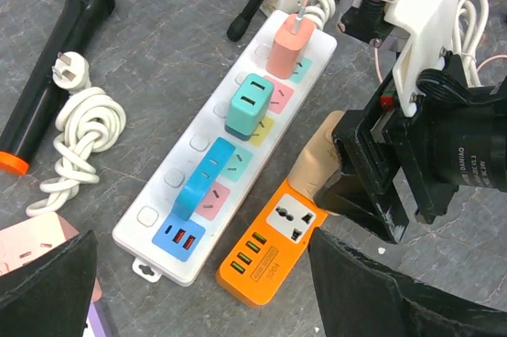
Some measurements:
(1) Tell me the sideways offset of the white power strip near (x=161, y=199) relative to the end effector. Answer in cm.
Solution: 3.9 cm to the left.
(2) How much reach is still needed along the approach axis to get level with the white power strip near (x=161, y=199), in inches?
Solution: Looks like 5.2 in.
